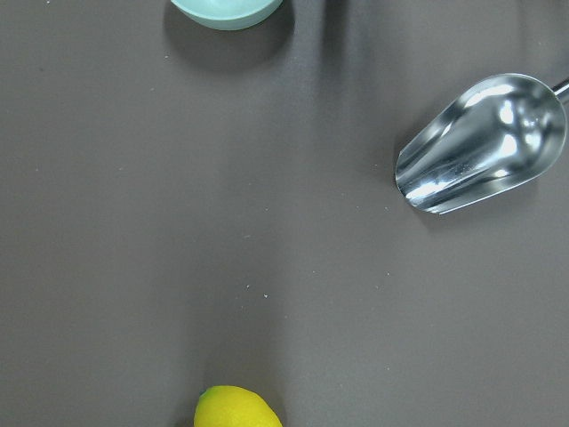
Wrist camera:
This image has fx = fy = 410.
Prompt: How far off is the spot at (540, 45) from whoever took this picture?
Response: 15.8 inches.

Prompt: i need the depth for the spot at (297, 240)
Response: 15.6 inches.

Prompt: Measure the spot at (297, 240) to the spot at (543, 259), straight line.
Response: 9.0 inches.

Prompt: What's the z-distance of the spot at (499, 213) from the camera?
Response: 15.3 inches.

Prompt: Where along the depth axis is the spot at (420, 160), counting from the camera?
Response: 14.8 inches.

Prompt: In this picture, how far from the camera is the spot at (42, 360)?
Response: 15.6 inches.

